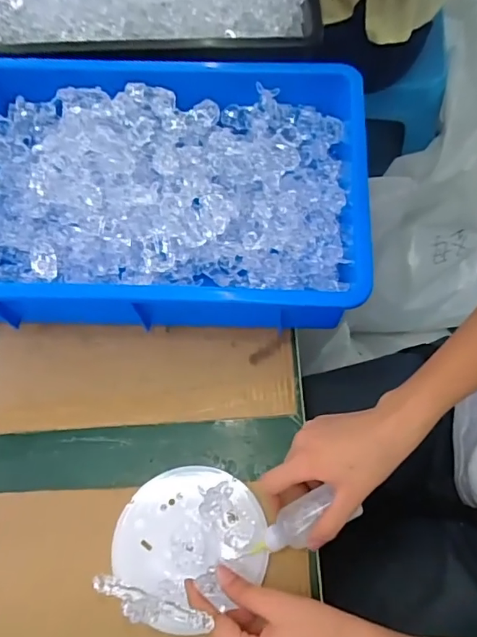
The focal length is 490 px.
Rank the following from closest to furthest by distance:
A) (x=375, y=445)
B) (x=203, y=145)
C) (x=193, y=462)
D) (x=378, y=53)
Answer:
(x=375, y=445)
(x=193, y=462)
(x=203, y=145)
(x=378, y=53)

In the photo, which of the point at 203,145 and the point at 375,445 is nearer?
the point at 375,445

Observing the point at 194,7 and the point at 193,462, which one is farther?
the point at 194,7

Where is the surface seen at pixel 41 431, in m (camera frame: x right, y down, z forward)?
(-0.184, 0.109, 0.471)

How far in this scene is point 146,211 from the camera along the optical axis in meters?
0.478

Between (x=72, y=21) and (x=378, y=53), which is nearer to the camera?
(x=72, y=21)

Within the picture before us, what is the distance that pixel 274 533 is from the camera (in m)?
0.395

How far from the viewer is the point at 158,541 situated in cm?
41.2

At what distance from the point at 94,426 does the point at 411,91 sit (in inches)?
37.02

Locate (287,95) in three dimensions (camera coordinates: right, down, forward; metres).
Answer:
(0.054, -0.231, 0.528)

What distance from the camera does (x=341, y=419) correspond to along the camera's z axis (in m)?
0.395

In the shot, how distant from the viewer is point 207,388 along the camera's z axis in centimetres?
47.9

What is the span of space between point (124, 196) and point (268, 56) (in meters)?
0.211

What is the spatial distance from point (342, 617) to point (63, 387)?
1.069ft

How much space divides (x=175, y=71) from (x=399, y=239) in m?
0.672

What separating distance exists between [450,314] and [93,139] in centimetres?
95.0

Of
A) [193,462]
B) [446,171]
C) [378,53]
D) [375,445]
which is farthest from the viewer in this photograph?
[446,171]

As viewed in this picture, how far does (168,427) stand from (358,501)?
0.642 ft

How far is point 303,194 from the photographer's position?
19.40 inches

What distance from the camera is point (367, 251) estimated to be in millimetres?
454

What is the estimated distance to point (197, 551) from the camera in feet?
1.303

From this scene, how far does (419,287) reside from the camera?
3.698 ft

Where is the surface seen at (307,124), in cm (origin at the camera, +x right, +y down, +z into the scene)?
(7.6, -20.3, 52.9)
